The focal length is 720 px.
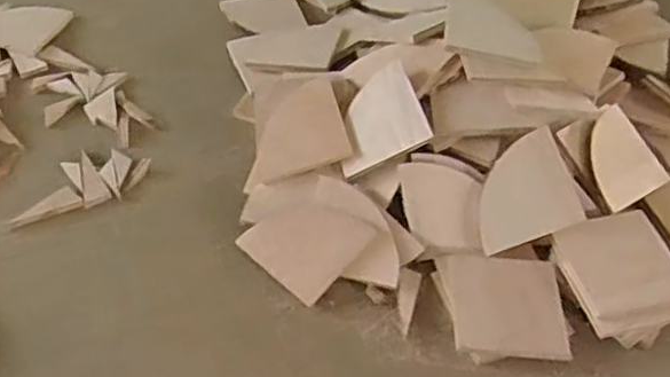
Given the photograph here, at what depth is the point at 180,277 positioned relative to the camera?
677mm

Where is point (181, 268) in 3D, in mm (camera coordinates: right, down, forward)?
(-148, 77, 684)

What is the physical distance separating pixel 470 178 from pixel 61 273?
1.351ft

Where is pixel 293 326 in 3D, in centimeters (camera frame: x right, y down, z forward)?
(-3.9, 12.9, 67.3)

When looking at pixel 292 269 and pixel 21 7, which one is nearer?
pixel 292 269

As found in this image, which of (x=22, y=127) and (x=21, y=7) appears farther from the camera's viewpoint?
(x=21, y=7)

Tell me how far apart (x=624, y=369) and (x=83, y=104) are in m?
0.625

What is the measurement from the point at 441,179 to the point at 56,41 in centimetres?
50.5

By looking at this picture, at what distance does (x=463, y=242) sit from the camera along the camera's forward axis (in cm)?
73.2

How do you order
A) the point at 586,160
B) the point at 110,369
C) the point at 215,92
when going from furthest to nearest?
the point at 215,92, the point at 586,160, the point at 110,369

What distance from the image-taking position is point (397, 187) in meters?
0.743

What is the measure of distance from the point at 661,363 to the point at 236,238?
41.3 centimetres

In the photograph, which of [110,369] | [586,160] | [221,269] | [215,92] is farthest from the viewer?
[215,92]

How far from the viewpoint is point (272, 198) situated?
746 millimetres

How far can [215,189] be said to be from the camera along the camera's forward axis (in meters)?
0.755

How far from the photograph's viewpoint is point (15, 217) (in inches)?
27.78

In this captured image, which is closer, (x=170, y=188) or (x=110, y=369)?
(x=110, y=369)

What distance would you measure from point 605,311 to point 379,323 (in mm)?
204

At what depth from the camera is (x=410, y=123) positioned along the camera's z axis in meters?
0.742

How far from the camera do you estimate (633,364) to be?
2.290ft

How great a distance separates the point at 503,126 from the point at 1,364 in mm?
535

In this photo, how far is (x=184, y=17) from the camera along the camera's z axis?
3.057ft

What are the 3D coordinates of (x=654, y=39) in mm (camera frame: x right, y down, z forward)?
(389, -182, 949)
